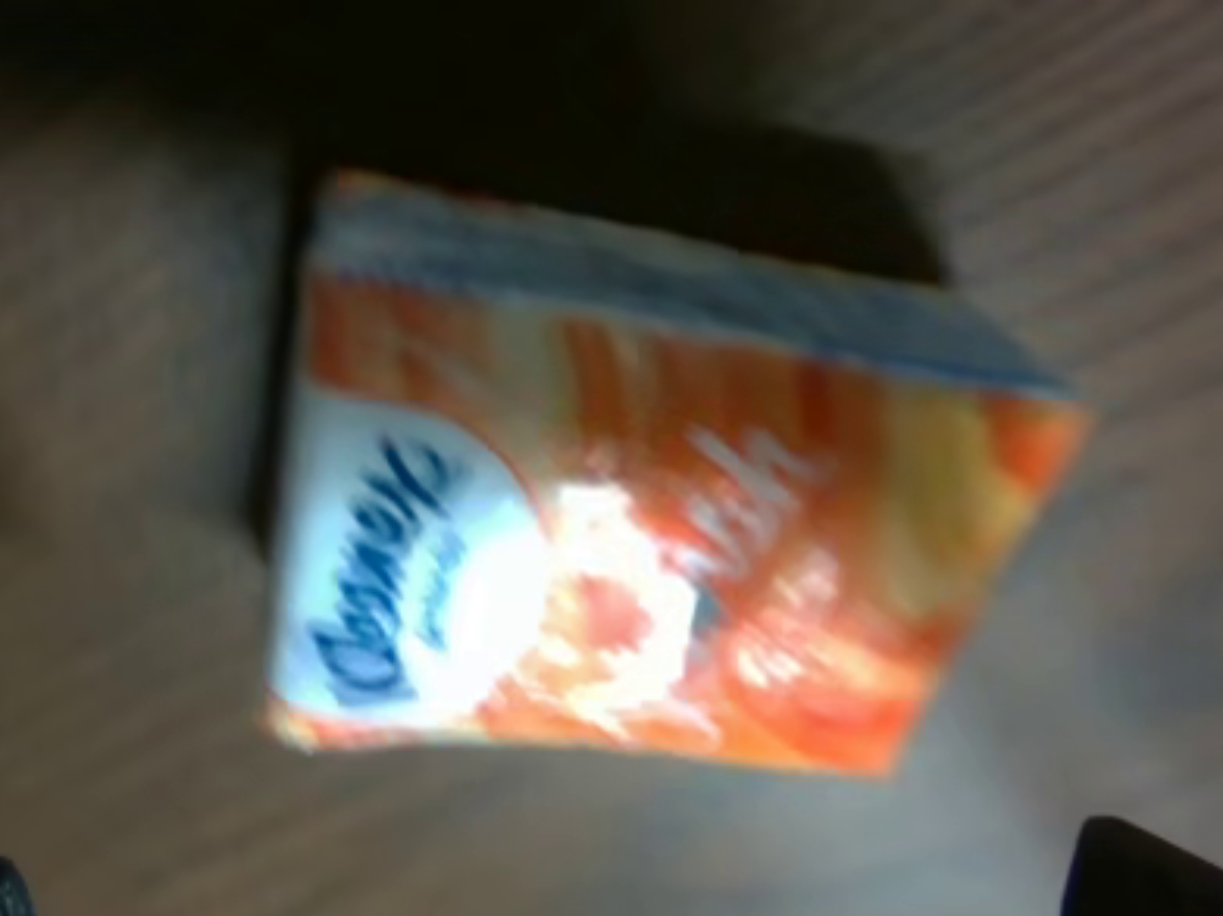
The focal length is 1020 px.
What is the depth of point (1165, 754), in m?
0.17
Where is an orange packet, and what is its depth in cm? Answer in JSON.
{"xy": [680, 458], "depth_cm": 9.2}
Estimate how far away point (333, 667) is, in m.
0.10
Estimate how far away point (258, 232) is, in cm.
10.6
